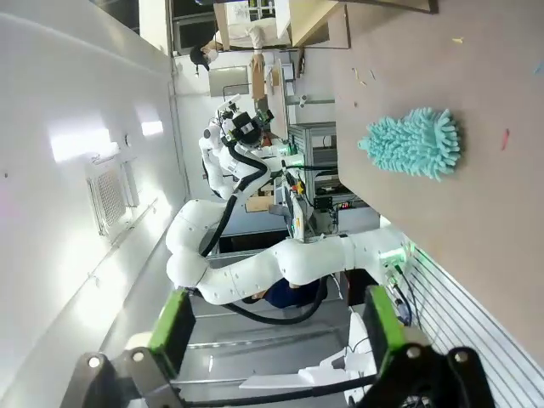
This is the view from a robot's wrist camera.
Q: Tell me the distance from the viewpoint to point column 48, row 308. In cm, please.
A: 172.3
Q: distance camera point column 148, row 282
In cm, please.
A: 360.6
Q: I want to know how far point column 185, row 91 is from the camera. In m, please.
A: 5.730
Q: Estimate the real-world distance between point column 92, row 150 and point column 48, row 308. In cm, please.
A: 156.3
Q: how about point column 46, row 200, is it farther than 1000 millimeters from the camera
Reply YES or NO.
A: YES
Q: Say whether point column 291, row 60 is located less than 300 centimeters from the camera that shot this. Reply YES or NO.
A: NO
